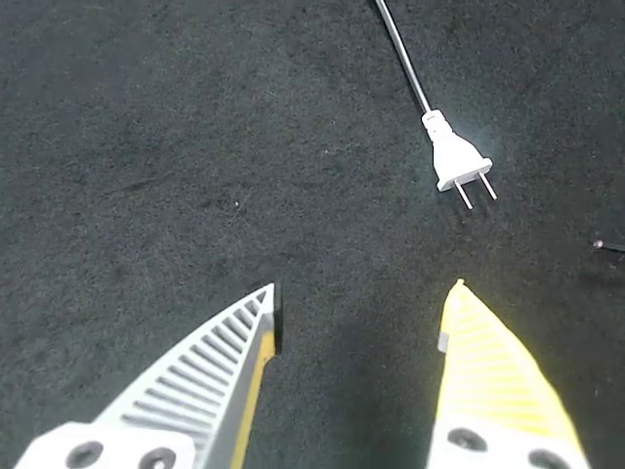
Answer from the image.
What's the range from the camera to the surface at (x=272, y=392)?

0.18 metres.

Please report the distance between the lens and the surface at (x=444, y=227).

0.20 metres.

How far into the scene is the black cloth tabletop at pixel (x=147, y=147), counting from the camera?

0.21 metres.

